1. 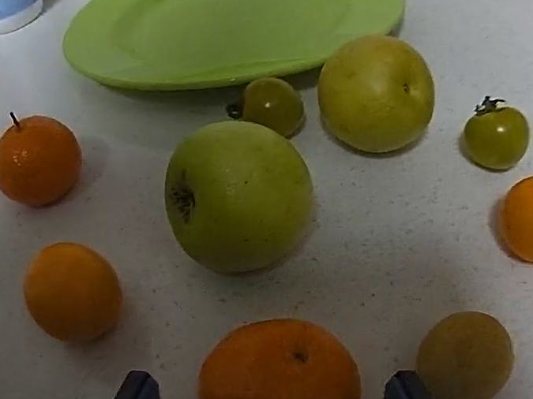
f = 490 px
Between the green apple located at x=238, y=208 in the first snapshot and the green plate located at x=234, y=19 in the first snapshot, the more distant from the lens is the green plate.
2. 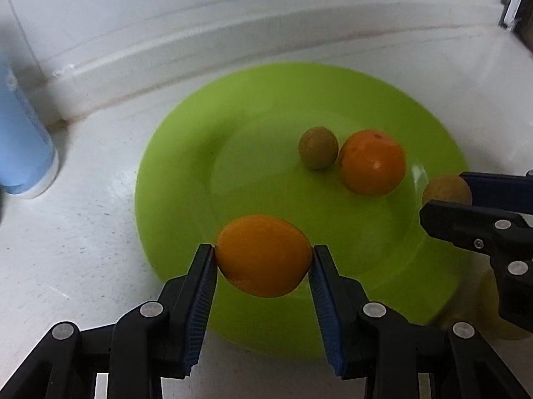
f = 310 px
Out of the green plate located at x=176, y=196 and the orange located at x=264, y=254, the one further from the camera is the green plate.
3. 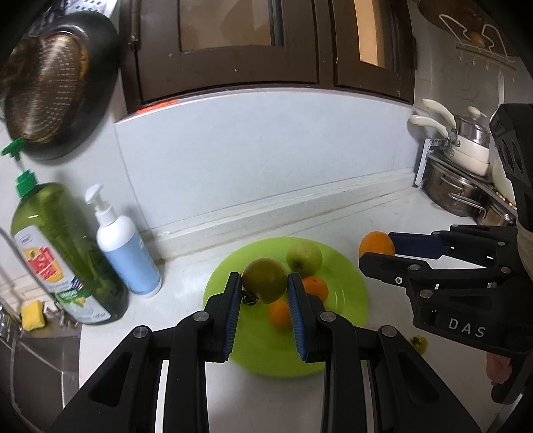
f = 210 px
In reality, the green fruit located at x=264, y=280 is 2.7 cm wide.
